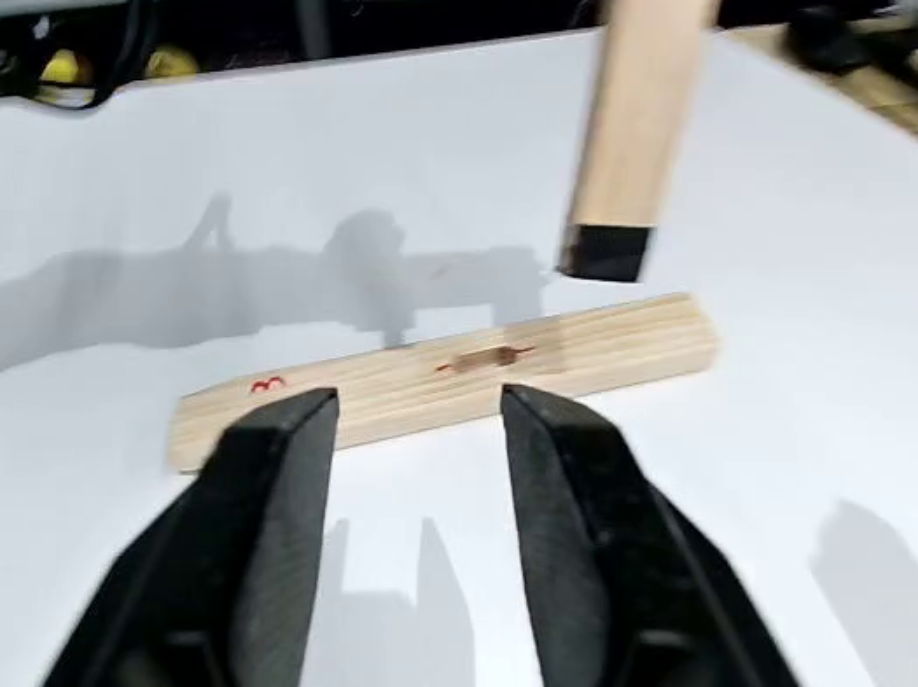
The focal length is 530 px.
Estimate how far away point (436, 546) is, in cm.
19.9
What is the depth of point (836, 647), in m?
0.176
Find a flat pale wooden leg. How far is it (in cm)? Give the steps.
Position in the image: (612, 346)
Endpoints: (430, 339), (447, 425)
Apparent size = √((447 - 430)² + (425 - 339)²) = 88 px
Real size ≈ 3.9 cm
Depth = focal length × real size / apparent size = 530 × 3.9 / 88 = 23.5 cm
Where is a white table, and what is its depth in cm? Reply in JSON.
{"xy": [69, 214], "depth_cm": 33.3}
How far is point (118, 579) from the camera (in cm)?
6.1
